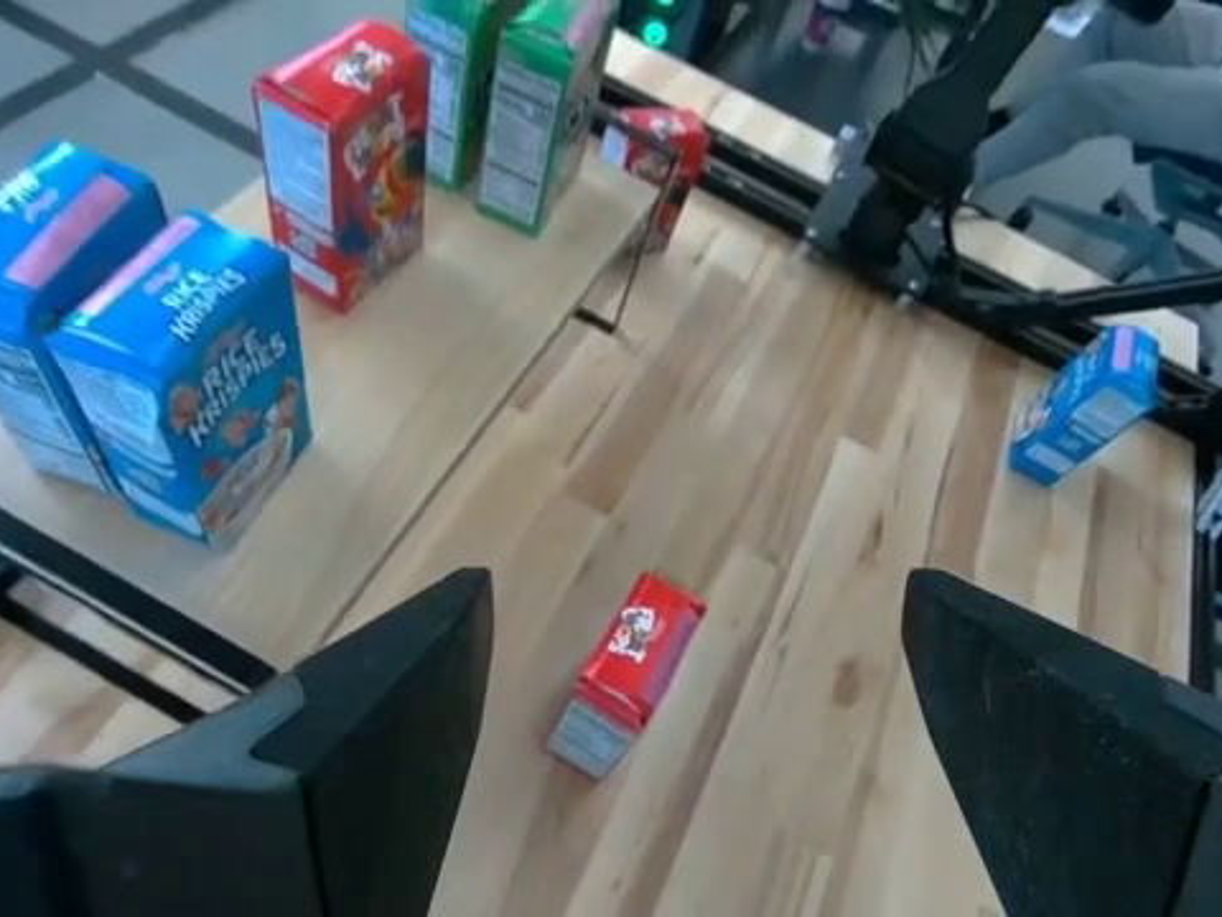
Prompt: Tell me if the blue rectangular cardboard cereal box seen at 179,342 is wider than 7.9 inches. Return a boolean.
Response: False

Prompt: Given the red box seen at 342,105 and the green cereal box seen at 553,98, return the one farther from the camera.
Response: The green cereal box is further away.

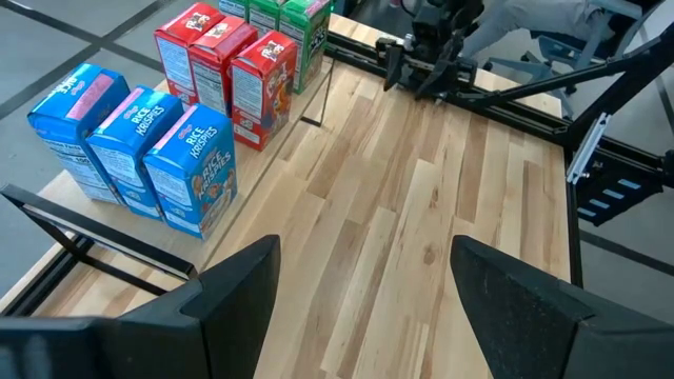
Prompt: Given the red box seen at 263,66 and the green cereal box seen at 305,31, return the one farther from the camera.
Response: The green cereal box is further away.

